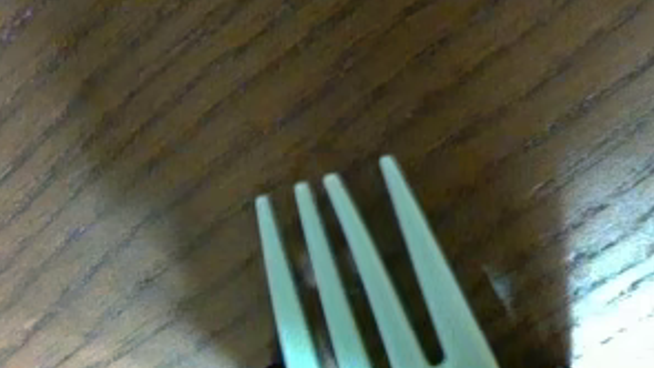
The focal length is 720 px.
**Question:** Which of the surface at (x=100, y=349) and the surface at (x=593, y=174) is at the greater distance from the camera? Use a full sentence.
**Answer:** Of the surface at (x=100, y=349) and the surface at (x=593, y=174), the one farther from the camera is the surface at (x=100, y=349).

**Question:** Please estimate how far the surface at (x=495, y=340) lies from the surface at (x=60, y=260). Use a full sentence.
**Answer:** The segment joining the surface at (x=495, y=340) and the surface at (x=60, y=260) has a length of 5.5cm.

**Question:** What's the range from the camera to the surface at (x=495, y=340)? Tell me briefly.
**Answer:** The surface at (x=495, y=340) is at a depth of 9.0cm.

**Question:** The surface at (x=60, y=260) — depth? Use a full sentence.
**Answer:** From where the picture was taken, the surface at (x=60, y=260) is about 9.3cm away.

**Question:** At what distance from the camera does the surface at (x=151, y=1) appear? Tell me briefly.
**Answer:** The camera is separated from the surface at (x=151, y=1) by 7.7cm.

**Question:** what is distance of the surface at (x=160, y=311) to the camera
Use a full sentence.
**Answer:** In this image, the depth of the surface at (x=160, y=311) is roughly 9.5cm.

